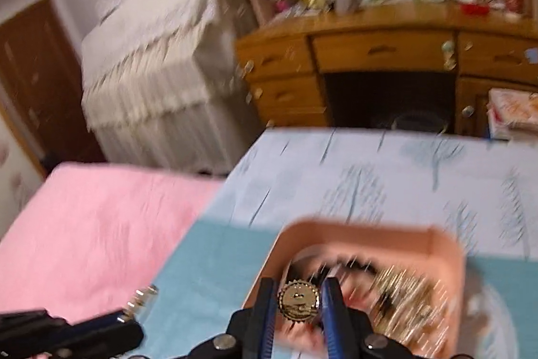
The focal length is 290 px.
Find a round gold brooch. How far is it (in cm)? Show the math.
Location: (298, 301)
Endpoints: (298, 279), (298, 323)
Span in pixels = 323 - 279 = 44 px
True span ~ 1.9 cm
Distance from the camera = focal length * true span / span in pixels = 290 * 1.9 / 44 = 12.5 cm
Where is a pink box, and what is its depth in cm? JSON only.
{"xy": [445, 244], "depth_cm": 23.7}
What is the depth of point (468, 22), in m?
0.630
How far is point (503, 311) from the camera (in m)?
0.207
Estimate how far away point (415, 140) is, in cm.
40.2
